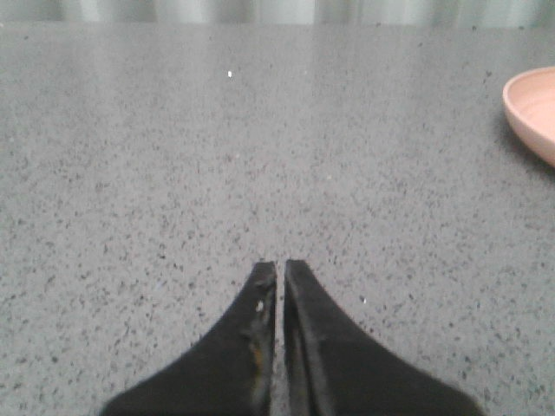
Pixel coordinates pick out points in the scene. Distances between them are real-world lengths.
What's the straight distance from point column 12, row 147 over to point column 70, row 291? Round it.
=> 16 centimeters
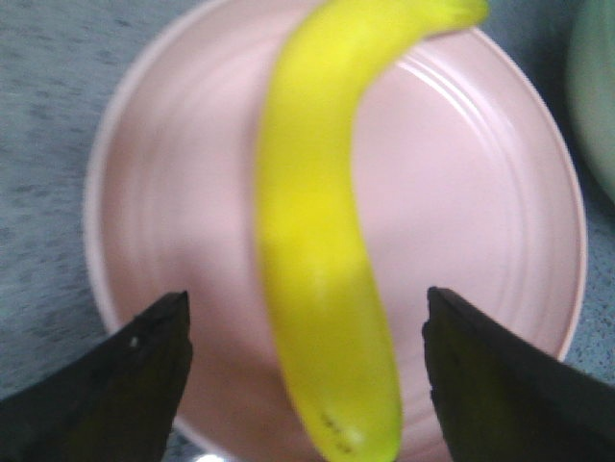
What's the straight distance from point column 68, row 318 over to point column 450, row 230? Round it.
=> 15 centimeters
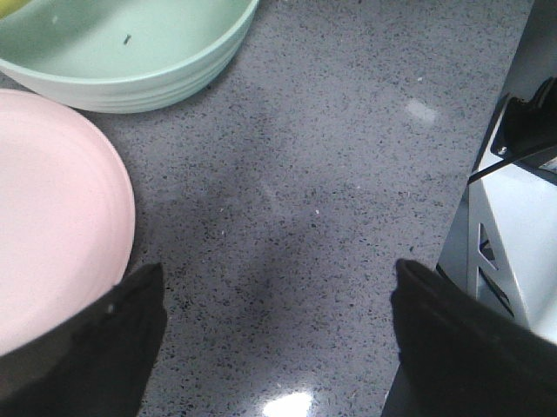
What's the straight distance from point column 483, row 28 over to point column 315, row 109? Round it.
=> 18 centimeters
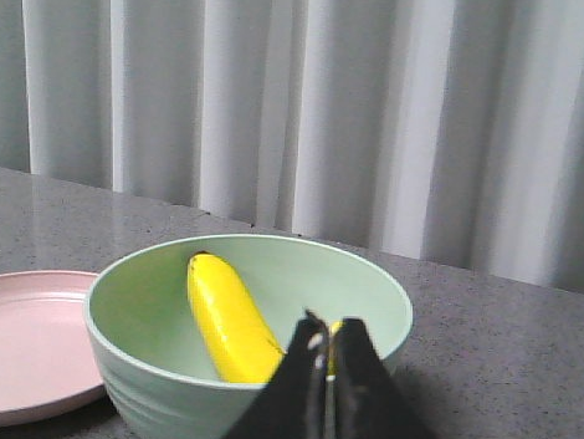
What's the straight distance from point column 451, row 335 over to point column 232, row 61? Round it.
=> 42 centimeters
